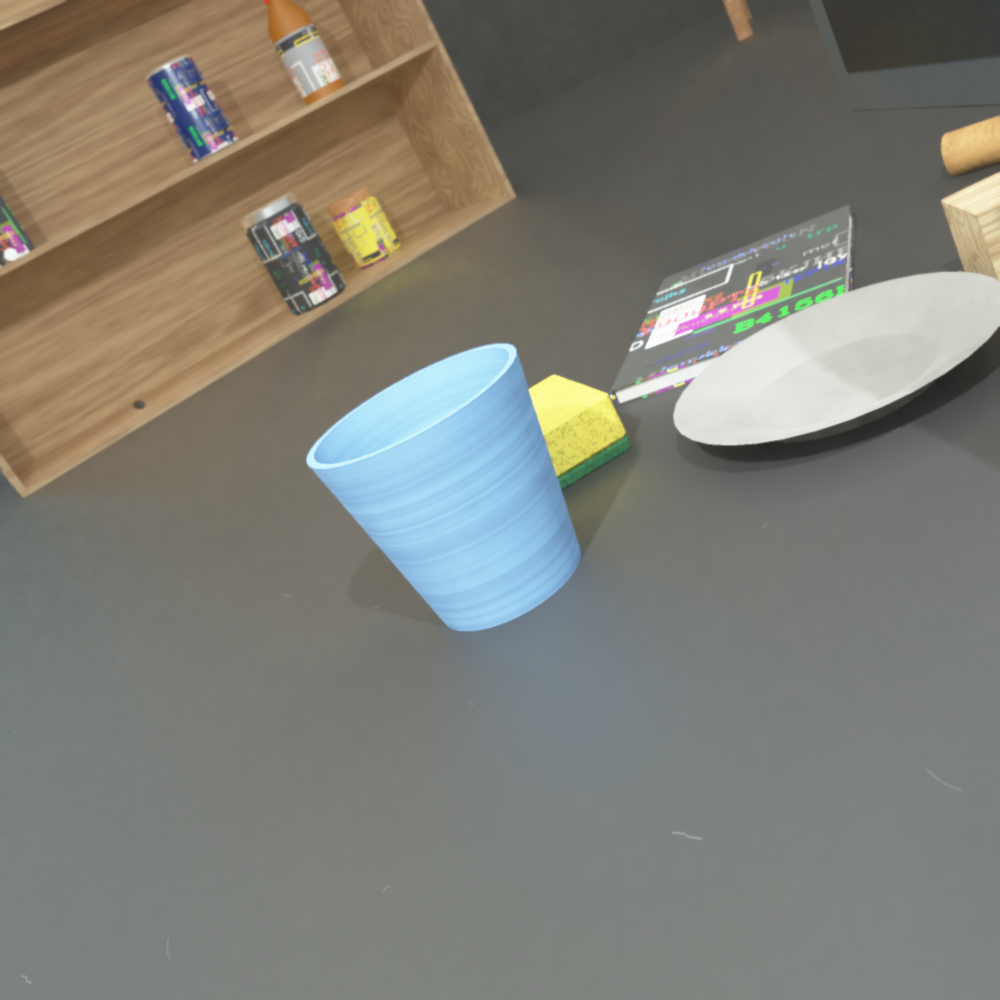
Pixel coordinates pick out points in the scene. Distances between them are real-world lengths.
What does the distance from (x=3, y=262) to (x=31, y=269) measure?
16.2 cm

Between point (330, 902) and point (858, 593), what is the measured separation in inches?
7.13

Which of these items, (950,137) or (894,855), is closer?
(894,855)

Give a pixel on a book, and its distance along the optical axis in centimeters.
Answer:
(735, 302), 59.5 centimeters

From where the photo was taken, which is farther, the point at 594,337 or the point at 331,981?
the point at 594,337

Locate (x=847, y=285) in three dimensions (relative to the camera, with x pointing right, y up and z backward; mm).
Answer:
(180, 111, -555)

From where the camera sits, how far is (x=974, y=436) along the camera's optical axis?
36.9 cm

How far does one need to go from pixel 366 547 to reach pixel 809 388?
0.785ft

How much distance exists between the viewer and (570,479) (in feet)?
1.648

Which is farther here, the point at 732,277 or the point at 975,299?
the point at 732,277

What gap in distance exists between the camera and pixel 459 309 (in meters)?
1.016

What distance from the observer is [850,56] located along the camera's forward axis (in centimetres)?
29.2

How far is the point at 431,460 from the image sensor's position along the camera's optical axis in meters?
0.377

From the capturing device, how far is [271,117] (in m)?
1.598

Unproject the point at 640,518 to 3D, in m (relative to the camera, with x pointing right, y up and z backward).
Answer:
(0.057, -0.008, -0.438)

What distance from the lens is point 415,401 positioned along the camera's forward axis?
456 mm

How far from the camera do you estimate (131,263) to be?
152.5 centimetres
